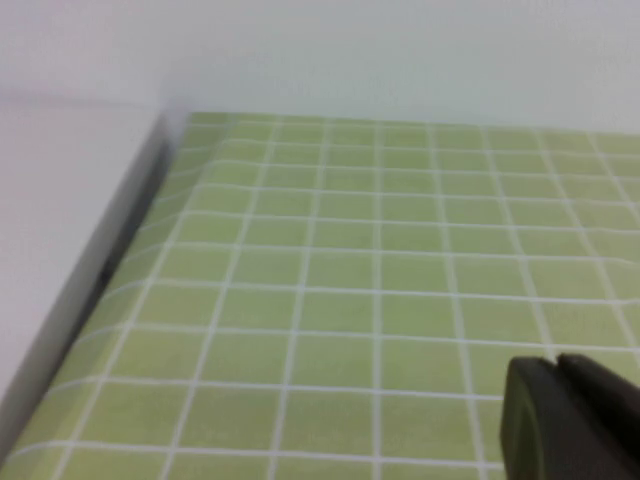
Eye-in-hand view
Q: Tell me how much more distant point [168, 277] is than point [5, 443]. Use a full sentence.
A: Relative to the camera, point [168, 277] is deeper than point [5, 443] by 8.9 cm.
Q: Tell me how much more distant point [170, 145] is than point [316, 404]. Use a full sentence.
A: Relative to the camera, point [170, 145] is deeper than point [316, 404] by 31.8 cm.
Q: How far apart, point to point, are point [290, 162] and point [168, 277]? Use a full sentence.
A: The distance from point [290, 162] to point [168, 277] is 18.7 cm.
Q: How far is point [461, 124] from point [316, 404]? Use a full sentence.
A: The estimated distance from point [316, 404] to point [461, 124] is 39.1 cm.
